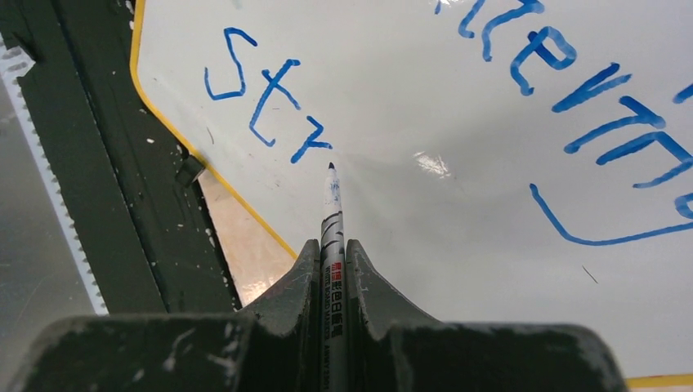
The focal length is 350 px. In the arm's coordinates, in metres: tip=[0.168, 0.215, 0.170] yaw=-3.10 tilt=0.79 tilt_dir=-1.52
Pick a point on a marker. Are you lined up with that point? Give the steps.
Marker: pixel (333, 273)
Going straight down, the gripper lands at: (341, 220)
Gap right in the image ≈ 0.000 m
Gap up in the image ≈ 0.002 m
Image right, in the arm's axes = (cos(yaw), sin(yaw)) = (cos(-3.10), sin(-3.10)) = (-0.999, -0.042)
Image up, in the arm's axes = (-sin(yaw), cos(yaw)) = (0.042, -0.999)
Move = gap right × image right + gap up × image up = 0.000 × (-0.999, -0.042) + 0.002 × (0.042, -0.999) = (0.000, -0.002) m
Target = tip + move = (0.168, 0.215) + (0.000, -0.002) = (0.168, 0.213) m
Distance to move = √(0.000² + (-0.002)²) = 0.002 m
Lined up (within 0.02 m)? 0.002 < 0.02, so yes
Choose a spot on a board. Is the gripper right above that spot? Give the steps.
Board: pixel (494, 112)
Going straight down, the gripper lands at: (341, 220)
Gap right in the image ≈ 0.065 m
Gap up in the image ≈ 0.056 m
Image right, in the arm's axes = (cos(yaw), sin(yaw)) = (cos(-3.10), sin(-3.10)) = (-0.999, -0.042)
Image up, in the arm's axes = (-sin(yaw), cos(yaw)) = (0.042, -0.999)
Move = gap right × image right + gap up × image up = 0.065 × (-0.999, -0.042) + 0.056 × (0.042, -0.999) = (-0.063, -0.059) m
Target = tip + move = (0.168, 0.215) + (-0.063, -0.059) = (0.105, 0.156) m
Distance to move = √((-0.063)² + (-0.059)²) = 0.086 m
Lined up (within 0.02 m)? 0.086 ≥ 0.02, so no
